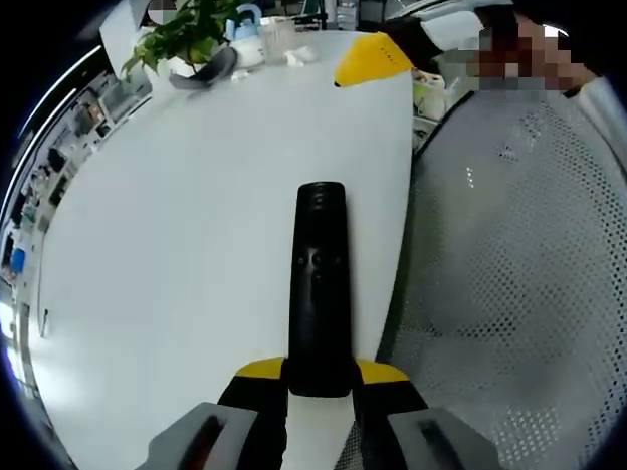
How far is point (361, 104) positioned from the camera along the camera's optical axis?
0.827 feet

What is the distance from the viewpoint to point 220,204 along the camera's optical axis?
183 mm

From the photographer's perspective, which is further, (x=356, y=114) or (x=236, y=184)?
(x=356, y=114)

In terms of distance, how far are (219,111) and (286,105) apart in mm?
120

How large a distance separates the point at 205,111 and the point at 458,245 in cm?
41.1

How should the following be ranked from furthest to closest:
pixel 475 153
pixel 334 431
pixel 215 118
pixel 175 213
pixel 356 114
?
pixel 215 118
pixel 356 114
pixel 175 213
pixel 475 153
pixel 334 431

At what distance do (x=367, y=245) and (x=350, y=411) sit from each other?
0.117 metres

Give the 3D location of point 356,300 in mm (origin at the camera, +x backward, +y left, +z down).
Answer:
(-133, -28, 43)

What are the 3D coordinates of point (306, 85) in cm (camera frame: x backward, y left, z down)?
(-29.7, 1.5, -25.5)

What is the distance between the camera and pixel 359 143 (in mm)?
208

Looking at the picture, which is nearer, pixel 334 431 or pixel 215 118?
pixel 334 431

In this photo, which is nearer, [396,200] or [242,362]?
[242,362]

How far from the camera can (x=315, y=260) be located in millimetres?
120

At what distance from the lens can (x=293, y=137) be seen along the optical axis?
221mm

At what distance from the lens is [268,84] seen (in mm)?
318

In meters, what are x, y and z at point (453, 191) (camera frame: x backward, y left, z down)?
(-0.144, -0.113, -0.038)

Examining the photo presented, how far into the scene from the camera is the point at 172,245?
168mm

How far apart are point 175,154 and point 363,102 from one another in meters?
0.275

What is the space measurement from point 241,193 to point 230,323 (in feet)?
0.375

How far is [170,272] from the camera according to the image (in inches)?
6.09

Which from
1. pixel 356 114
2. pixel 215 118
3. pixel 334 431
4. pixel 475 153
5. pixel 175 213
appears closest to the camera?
pixel 334 431

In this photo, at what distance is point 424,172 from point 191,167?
0.260m

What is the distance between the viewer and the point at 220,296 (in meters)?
0.142
